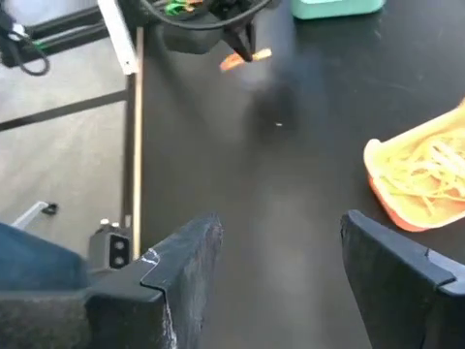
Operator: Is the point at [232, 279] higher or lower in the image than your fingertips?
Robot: lower
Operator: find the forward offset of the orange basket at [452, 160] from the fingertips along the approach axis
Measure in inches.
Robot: 8.7 in
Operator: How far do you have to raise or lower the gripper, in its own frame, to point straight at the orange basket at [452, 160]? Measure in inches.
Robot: 1.9 in down
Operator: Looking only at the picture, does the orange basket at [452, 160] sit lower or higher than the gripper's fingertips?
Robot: higher
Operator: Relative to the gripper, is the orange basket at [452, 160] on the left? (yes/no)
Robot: no
